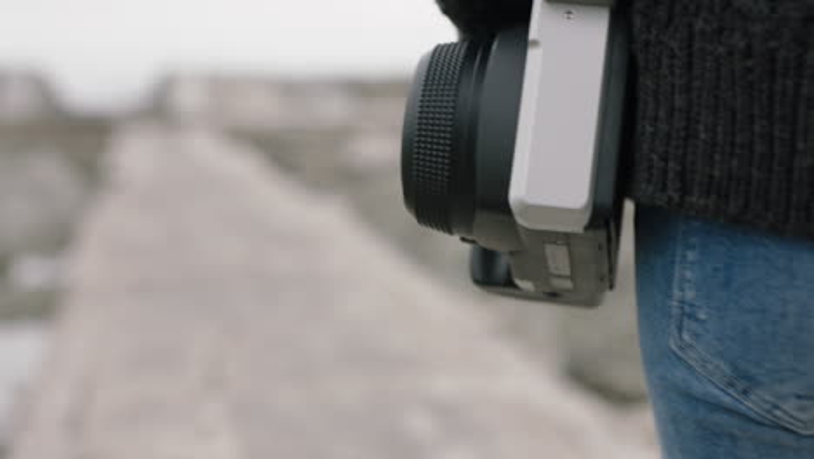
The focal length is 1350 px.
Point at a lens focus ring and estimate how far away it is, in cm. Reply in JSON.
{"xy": [437, 138], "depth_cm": 59.5}
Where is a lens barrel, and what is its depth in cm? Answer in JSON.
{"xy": [465, 136], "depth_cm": 58.6}
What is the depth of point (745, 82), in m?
0.521
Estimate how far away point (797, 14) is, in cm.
50.4
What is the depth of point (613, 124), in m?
0.554
